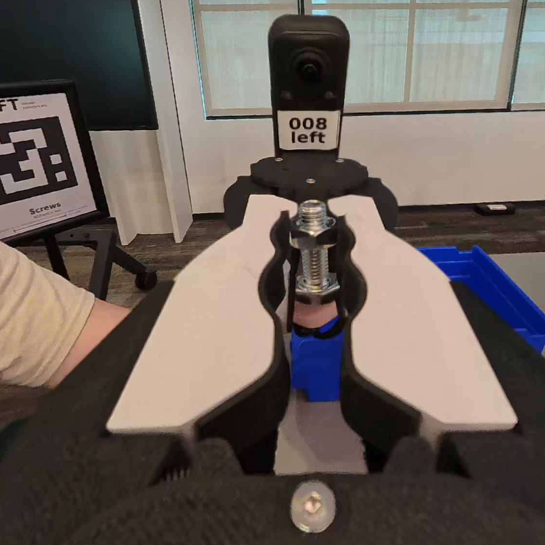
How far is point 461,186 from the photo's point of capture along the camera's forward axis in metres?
2.881

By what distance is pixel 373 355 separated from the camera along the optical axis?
76 millimetres

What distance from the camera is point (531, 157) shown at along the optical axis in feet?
8.986

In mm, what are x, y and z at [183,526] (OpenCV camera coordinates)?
(-10, 31, 53)

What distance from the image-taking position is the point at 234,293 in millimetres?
94

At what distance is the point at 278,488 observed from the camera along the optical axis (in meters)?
0.056

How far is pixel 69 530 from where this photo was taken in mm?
59

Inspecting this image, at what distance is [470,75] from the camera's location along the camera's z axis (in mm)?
2559

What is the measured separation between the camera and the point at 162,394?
74 mm

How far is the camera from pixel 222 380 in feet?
0.246
